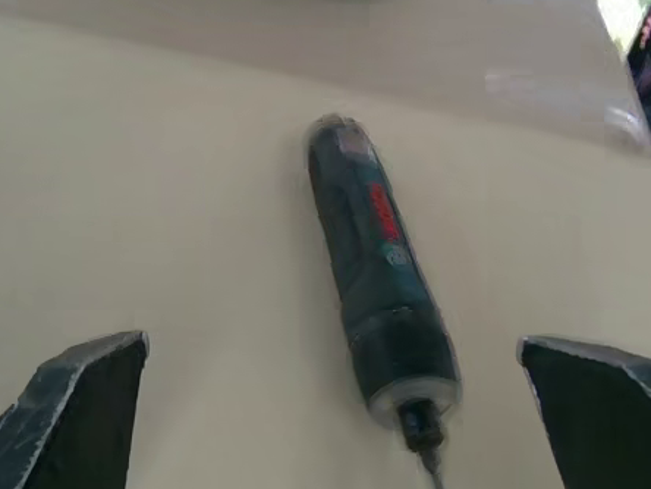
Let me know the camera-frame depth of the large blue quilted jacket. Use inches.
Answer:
I can't answer that: there isn't a large blue quilted jacket in the photo.
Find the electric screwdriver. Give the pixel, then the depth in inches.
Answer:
x=374, y=281, 8.4 in
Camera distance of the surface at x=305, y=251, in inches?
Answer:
Maybe 10.4 in.
